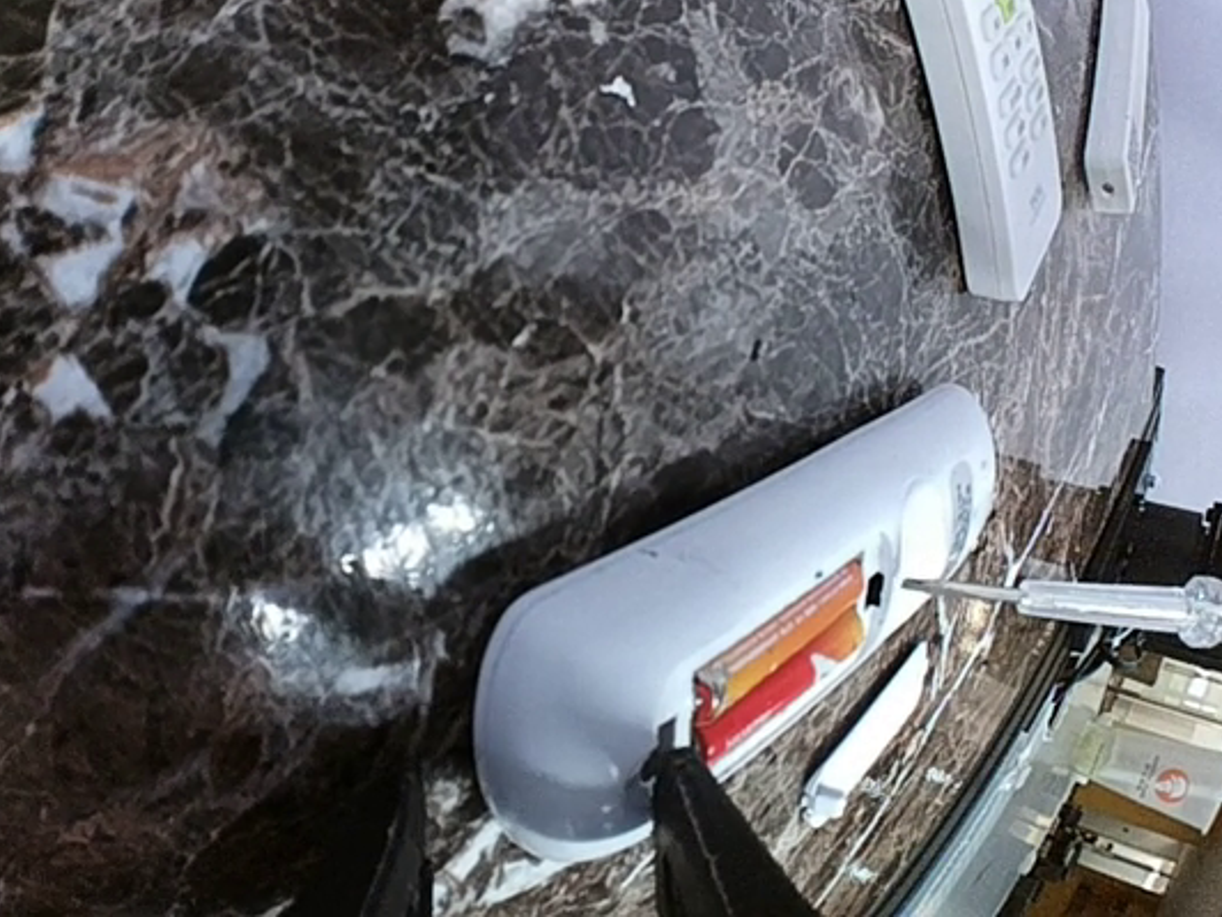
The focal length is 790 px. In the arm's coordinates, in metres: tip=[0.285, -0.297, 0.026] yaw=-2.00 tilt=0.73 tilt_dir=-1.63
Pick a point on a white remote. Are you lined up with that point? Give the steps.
White remote: at (1119, 102)
Where the gripper would land if it went straight down: (543, 786)
Offset right in the image ≈ 0.315 m
Offset up in the image ≈ 0.130 m
Image right, in the arm's axes = (cos(yaw), sin(yaw)) = (cos(-2.00), sin(-2.00)) = (-0.416, -0.909)
Image up, in the arm's axes = (-sin(yaw), cos(yaw)) = (0.909, -0.416)
Move = offset right · image right + offset up · image up = 0.315 · (-0.416, -0.909) + 0.130 · (0.909, -0.416) = (-0.013, -0.340) m
Goal = tip + move = (0.285, -0.297) + (-0.013, -0.340) = (0.272, -0.637) m
Length of the move = √((-0.013)² + (-0.340)²) = 0.340 m
Lined up (within 0.02 m)? 0.340 ≥ 0.02, so no
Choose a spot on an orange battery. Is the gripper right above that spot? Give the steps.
Orange battery: at (766, 651)
Where the gripper would land if it went straight down: (543, 786)
Offset right in the image ≈ 0.034 m
Offset up in the image ≈ 0.011 m
Image right, in the arm's axes = (cos(yaw), sin(yaw)) = (cos(-2.00), sin(-2.00)) = (-0.416, -0.909)
Image up, in the arm's axes = (-sin(yaw), cos(yaw)) = (0.909, -0.416)
Move = offset right · image right + offset up · image up = 0.034 · (-0.416, -0.909) + 0.011 · (0.909, -0.416) = (-0.004, -0.035) m
Goal = tip + move = (0.285, -0.297) + (-0.004, -0.035) = (0.281, -0.332) m
Length of the move = √((-0.004)² + (-0.035)²) = 0.035 m
Lined up (within 0.02 m)? 0.035 ≥ 0.02, so no
